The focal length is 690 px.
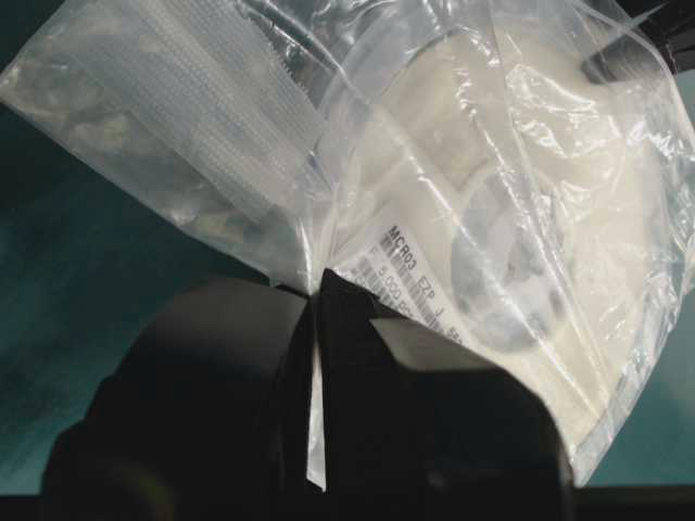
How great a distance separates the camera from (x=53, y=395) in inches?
5.20

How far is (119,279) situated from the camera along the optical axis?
0.138 m

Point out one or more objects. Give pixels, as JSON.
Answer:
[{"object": "whitish ribbed strip", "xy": [205, 130]}, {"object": "label", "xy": [418, 291]}]

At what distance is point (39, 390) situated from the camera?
0.429ft

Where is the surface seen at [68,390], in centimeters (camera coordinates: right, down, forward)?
(-5.2, 2.6, 13.4)

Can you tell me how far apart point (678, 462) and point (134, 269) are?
0.239 m

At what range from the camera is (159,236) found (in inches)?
6.31

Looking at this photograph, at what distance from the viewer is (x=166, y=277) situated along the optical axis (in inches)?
6.01

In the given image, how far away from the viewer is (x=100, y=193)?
6.13 inches

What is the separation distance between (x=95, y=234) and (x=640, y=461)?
221mm

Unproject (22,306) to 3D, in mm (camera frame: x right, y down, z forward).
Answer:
(-58, 9, 128)

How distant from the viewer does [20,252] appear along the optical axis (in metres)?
0.127

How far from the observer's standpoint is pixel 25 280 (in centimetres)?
12.8

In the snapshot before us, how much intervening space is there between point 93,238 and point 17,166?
0.063ft
